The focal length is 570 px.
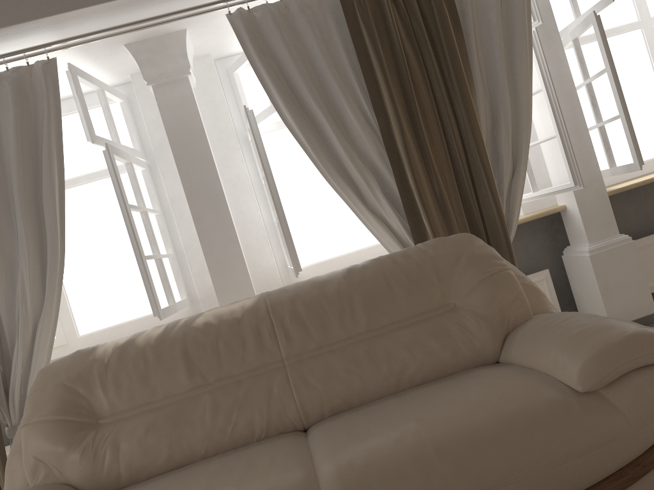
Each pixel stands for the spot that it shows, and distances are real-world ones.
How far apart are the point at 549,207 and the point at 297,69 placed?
1855mm

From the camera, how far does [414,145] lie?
2.73 metres

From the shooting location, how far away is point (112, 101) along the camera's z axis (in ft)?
11.4

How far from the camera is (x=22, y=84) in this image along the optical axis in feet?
8.55

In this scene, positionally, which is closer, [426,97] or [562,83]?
[426,97]

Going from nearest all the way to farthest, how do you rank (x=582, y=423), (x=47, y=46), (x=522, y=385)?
(x=582, y=423)
(x=522, y=385)
(x=47, y=46)

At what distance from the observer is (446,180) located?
2.77 meters

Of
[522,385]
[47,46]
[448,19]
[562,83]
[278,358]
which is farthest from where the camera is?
[562,83]

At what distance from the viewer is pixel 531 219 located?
11.1 ft

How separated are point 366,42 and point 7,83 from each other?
65.8 inches

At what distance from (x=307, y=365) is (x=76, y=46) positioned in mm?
2034

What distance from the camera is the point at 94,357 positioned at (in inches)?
78.6

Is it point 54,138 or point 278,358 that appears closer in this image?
point 278,358

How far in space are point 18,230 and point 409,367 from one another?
6.16 feet

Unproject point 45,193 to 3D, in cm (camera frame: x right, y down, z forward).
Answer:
(-129, -24, 260)

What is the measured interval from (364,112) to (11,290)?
1.86 m

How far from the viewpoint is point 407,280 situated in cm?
205

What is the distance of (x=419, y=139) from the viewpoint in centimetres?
273

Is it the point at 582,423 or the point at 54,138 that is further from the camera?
the point at 54,138

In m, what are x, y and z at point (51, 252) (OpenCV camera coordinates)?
(-1.27, 0.03, 2.60)

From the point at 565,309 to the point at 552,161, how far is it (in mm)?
971

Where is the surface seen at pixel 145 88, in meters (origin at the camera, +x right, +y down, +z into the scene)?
(-1.08, -0.93, 3.38)

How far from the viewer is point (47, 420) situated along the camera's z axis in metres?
1.84
